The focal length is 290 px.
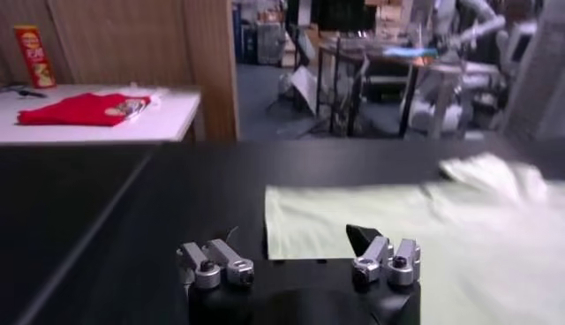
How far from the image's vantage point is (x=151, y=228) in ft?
1.311

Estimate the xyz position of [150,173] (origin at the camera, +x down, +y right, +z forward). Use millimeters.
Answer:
(18, -242, 528)

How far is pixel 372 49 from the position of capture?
2387mm

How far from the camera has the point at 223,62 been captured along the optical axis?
1017 millimetres

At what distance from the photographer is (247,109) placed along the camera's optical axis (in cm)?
352.0

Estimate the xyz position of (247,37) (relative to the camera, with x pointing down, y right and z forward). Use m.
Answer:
(-2.835, -0.799, 6.519)

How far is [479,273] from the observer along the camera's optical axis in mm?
330

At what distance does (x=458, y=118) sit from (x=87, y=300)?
3.191 meters

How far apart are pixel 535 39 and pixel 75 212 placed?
1834 mm

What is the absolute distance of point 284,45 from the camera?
18.817 ft

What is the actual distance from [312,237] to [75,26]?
131.3 centimetres

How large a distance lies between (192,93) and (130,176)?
1.952 ft

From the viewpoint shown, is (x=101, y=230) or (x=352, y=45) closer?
(x=101, y=230)

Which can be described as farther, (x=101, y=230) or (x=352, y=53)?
(x=352, y=53)

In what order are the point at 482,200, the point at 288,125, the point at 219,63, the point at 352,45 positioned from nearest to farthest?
1. the point at 482,200
2. the point at 219,63
3. the point at 352,45
4. the point at 288,125

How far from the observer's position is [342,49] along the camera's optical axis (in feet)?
8.340

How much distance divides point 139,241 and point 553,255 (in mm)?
524

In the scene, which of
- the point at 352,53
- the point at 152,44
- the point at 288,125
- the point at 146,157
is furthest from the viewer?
the point at 288,125

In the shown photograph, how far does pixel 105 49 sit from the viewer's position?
121.0 centimetres

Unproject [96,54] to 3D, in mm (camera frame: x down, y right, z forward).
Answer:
(-459, -784, 1209)

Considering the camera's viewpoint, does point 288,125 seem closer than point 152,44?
No

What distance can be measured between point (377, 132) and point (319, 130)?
595mm

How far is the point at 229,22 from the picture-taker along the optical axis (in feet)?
2.990
